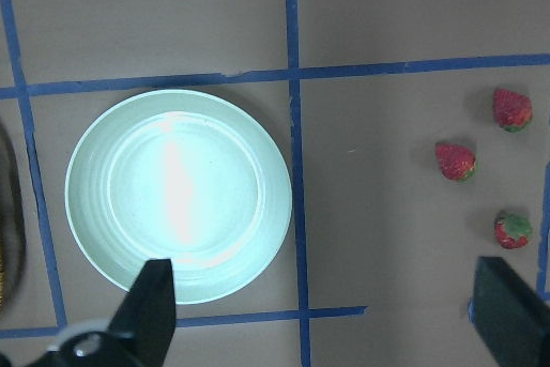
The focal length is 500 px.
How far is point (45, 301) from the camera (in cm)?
48.5
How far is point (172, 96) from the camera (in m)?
0.427
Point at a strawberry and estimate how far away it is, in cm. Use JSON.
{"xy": [512, 108], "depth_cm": 43.0}
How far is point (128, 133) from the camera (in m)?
0.438
